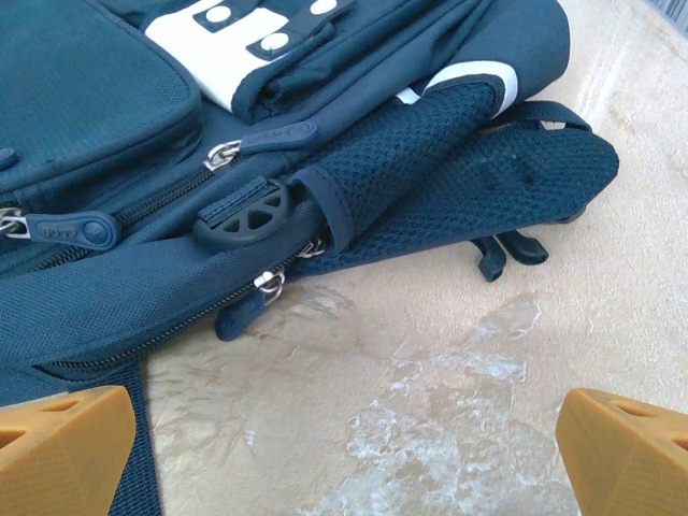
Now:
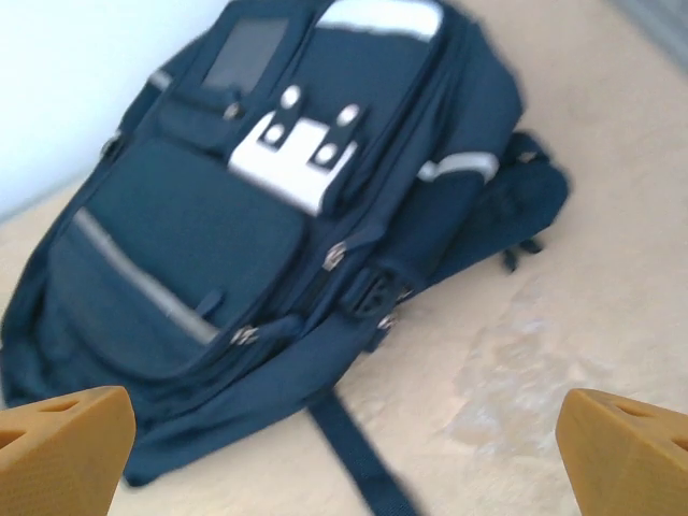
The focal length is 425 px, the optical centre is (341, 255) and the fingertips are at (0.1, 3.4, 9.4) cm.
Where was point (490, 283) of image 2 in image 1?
[453, 287]
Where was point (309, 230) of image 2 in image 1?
[205, 119]
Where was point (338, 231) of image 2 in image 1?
[247, 133]
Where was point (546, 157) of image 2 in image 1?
[585, 127]
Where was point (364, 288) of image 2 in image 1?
[244, 203]
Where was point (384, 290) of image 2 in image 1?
[275, 210]
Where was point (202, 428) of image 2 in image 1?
out of view
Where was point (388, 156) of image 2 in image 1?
[363, 62]
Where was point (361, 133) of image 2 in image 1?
[333, 27]
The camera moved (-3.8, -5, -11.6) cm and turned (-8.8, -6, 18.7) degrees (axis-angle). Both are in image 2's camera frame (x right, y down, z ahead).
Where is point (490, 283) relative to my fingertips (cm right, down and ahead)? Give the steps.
Match in image 1: (453, 287)
Lens distortion: small
Without the rotation = (453, 287) rotated by (8.8, 6, -18.7) degrees = (496, 176)
Shift in y = 176 - 283 = -107 px
Pixels from centre = 176 - 255 = -79 px
Depth = (focal length * move down - pixels from centre * move ahead) / shift = (425 * (-5) - (-79) * (-11.6)) / (-107) = (-2125 - 916.4) / (-107) = -3041.4 / (-107) = 28.4 cm
Right of the camera = (x - centre x) * depth / focal length = (490 - 341) * 28.4 / 425 = 10.0 cm
Down from the camera = (y - centre y) * depth / focal length = (283 - 255) * 28.4 / 425 = 1.9 cm
Offset = (right, down, depth) - fingertips = (10.0, 1.9, 28.4) - (0.1, 3.4, 9.4) = (9.9, -1.5, 19.0) cm
Would the fingertips close on that exact spot? no
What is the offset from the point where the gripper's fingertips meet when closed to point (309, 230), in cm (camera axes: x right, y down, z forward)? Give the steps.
Match in image 1: (205, 119)
Lens distortion: small
Without the rotation = (205, 119) rotated by (8.8, 6, -18.7) degrees = (199, 96)
Shift in y = 96 - 230 = -134 px
Pixels from centre = 96 - 255 = -159 px
Depth = (focal length * move down - pixels from centre * move ahead) / shift = (425 * (-5) - (-159) * (-11.6)) / (-134) = (-2125 - 1844.4) / (-134) = -3969.4 / (-134) = 29.6 cm
Right of the camera = (x - centre x) * depth / focal length = (309 - 341) * 29.6 / 425 = -2.2 cm
Down from the camera = (y - centre y) * depth / focal length = (230 - 255) * 29.6 / 425 = -1.7 cm
Offset = (right, down, depth) - fingertips = (-2.2, -1.7, 29.6) - (0.1, 3.4, 9.4) = (-2.3, -5.1, 20.2) cm
Would the fingertips close on that exact spot? no
